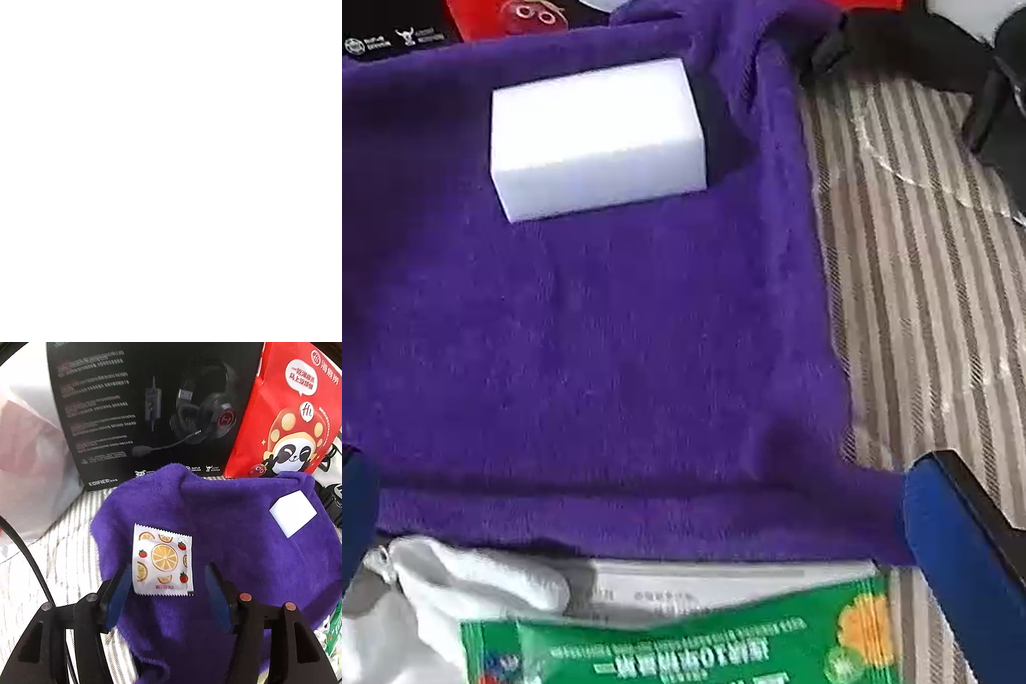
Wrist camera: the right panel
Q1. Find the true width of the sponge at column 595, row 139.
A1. 8.0 cm.

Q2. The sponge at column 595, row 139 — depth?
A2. 26.0 cm.

